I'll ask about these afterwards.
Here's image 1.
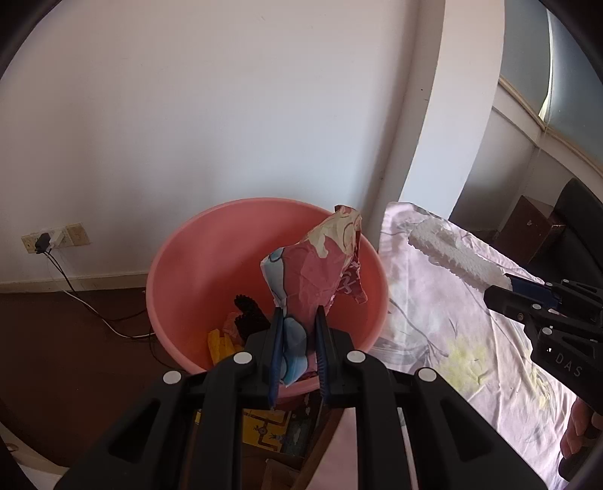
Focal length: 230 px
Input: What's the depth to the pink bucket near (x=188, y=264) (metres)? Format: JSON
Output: {"result_m": 0.238}
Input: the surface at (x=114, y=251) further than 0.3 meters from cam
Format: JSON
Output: {"result": true}
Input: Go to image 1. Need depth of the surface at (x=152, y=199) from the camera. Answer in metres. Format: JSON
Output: {"result_m": 0.544}
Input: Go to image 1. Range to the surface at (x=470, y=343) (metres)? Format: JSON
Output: {"result_m": 0.197}
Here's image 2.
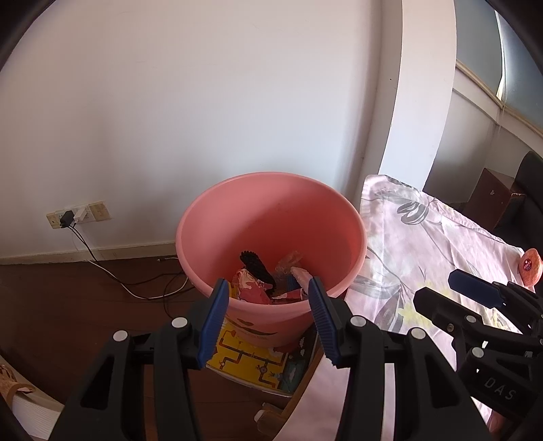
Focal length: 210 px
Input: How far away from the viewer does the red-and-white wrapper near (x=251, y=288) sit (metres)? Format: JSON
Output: {"result_m": 0.293}
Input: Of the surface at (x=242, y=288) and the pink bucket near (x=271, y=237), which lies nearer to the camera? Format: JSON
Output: {"result": "surface at (x=242, y=288)"}
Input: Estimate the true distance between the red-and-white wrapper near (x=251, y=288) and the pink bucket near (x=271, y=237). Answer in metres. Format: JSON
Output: {"result_m": 0.112}
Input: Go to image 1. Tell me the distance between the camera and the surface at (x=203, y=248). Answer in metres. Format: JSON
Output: {"result_m": 0.257}
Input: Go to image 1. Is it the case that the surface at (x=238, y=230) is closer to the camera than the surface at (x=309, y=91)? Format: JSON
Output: {"result": true}
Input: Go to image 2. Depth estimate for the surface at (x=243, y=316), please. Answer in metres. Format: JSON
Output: {"result_m": 0.179}
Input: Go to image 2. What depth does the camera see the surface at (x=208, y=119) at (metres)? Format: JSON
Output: {"result_m": 0.519}
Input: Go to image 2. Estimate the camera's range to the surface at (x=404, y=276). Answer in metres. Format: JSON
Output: {"result_m": 0.220}
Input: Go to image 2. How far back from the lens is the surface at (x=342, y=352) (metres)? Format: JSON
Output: {"result_m": 0.065}
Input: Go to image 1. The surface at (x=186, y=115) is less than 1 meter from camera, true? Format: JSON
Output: {"result": true}
